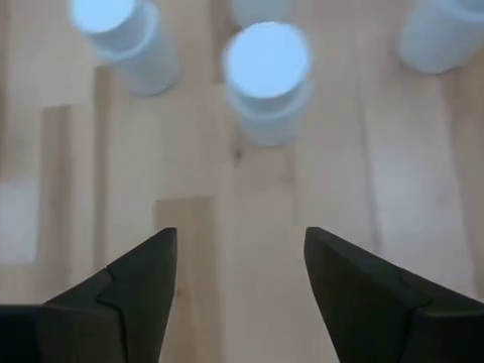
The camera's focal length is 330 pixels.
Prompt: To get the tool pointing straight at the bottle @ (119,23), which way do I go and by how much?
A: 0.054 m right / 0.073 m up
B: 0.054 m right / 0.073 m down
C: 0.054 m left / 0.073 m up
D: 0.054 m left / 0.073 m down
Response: C

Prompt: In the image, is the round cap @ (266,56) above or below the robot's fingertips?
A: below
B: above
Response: B

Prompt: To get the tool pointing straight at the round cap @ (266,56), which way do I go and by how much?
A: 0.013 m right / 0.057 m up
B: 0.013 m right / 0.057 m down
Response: A

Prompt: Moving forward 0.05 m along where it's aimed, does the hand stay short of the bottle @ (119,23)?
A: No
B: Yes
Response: B

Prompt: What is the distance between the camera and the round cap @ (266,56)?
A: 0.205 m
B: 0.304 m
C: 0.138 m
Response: C

